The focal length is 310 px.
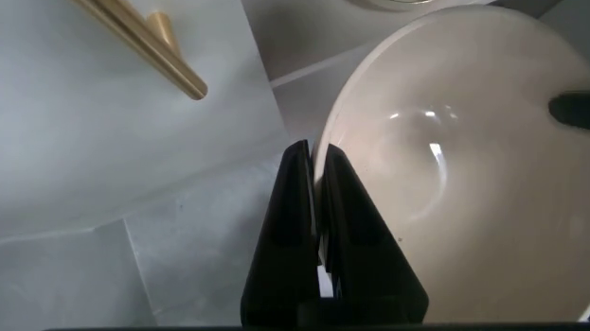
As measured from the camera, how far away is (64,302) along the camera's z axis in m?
0.494

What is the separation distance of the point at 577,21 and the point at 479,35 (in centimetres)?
40.1

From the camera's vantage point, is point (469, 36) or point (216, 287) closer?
point (469, 36)

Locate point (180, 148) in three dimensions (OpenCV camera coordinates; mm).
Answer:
(-133, -20, 357)

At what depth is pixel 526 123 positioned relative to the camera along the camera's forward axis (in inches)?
6.05

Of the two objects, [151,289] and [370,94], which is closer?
[370,94]

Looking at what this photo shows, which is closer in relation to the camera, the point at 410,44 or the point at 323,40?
the point at 410,44

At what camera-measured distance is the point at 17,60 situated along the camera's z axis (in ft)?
0.471

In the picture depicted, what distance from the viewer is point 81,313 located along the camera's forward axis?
0.520 metres

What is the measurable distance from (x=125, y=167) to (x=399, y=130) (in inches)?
12.11

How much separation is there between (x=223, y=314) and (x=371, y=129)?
681 millimetres

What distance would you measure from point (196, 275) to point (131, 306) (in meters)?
0.144

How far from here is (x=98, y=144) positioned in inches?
10.31

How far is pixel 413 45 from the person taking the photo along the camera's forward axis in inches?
5.09

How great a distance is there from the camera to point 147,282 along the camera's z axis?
0.707 meters

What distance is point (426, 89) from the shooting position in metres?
0.158

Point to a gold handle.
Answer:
(140, 41)

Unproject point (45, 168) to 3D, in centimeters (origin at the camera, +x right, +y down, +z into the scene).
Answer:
(-21.8, 0.3, 26.5)
